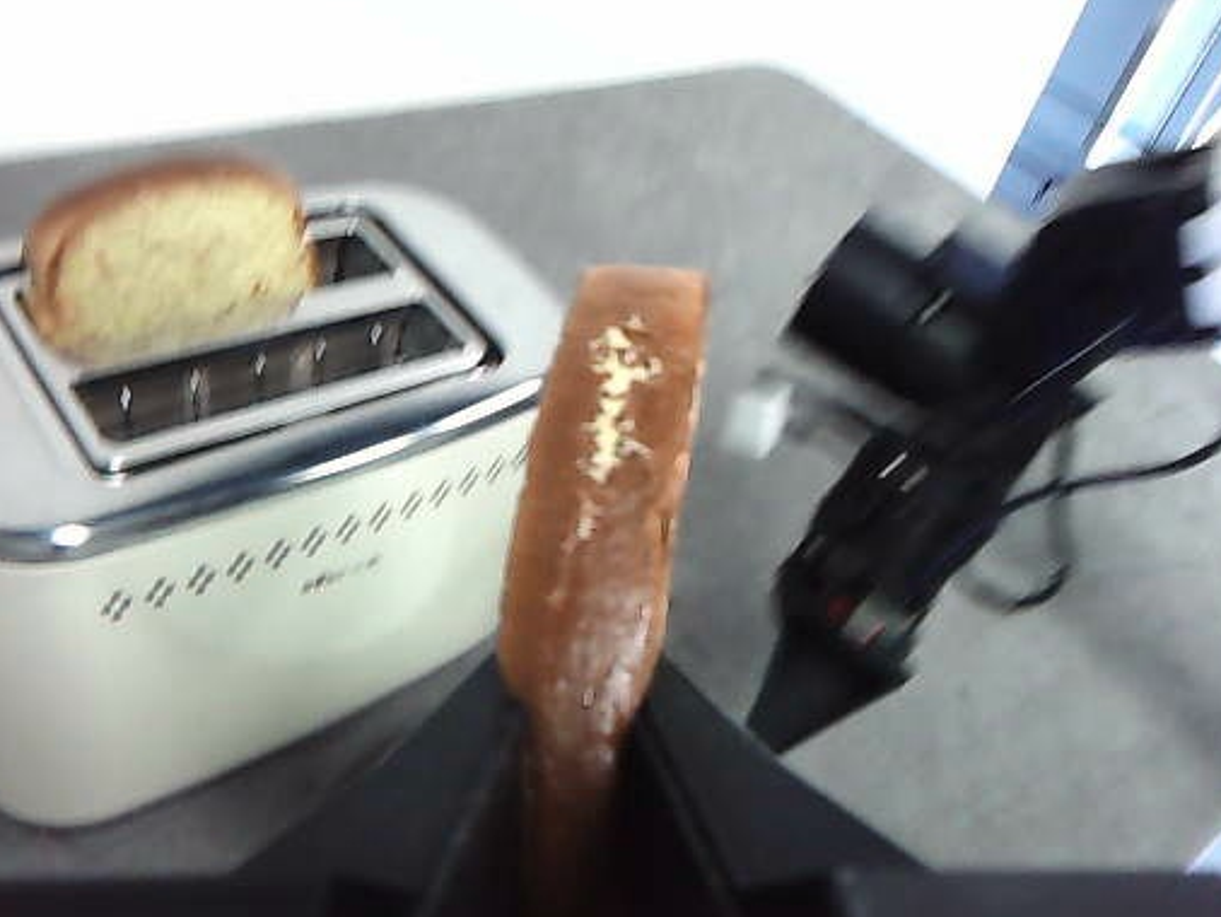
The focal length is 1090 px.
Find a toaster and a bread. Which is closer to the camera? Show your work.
Toaster: pixel (184, 556), depth ≈ 35.4 cm
Bread: pixel (174, 254), depth ≈ 40.4 cm
Comparison: 35.4 < 40.4
Answer: toaster
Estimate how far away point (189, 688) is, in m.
0.403
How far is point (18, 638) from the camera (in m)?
0.349
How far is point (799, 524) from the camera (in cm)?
66.8
